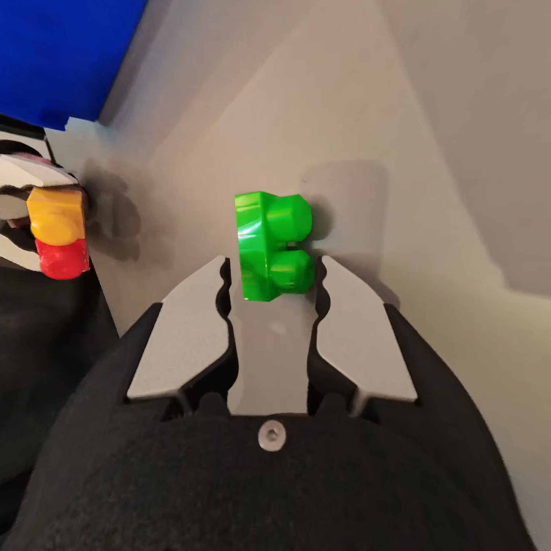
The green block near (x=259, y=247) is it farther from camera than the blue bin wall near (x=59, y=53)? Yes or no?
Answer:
No.
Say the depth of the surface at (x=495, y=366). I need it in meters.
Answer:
0.108 meters.
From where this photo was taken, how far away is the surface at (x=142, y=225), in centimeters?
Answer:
Roughly 25.7 centimeters from the viewpoint.
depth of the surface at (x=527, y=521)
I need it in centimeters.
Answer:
Its depth is about 11.1 centimeters.
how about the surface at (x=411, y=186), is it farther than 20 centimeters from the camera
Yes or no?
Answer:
No.
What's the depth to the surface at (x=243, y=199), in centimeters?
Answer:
Roughly 13.2 centimeters from the viewpoint.
